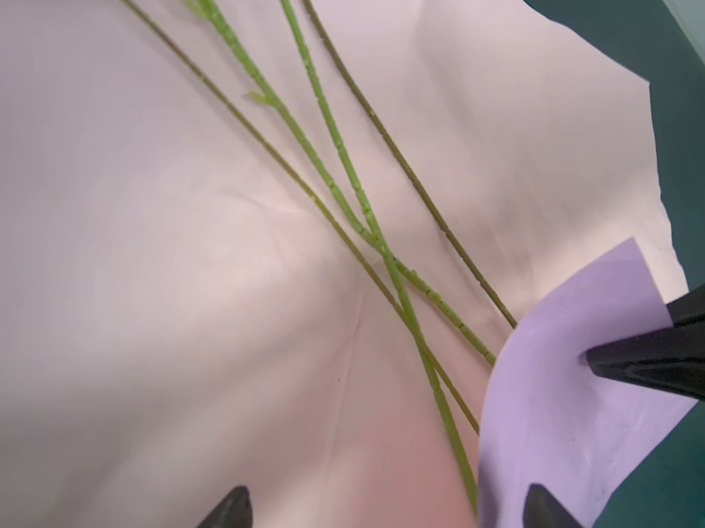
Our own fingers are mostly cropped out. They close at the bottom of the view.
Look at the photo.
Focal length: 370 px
> In the approach direction, what's the distance between the fingertips and the green stem near [475, 268]?
I'd say 15.0 cm.
> how far to strafe and how far to raise or lower to aim at the green stem near [475, 268]
You'd go 5.4 cm to the right and 0.4 cm up.
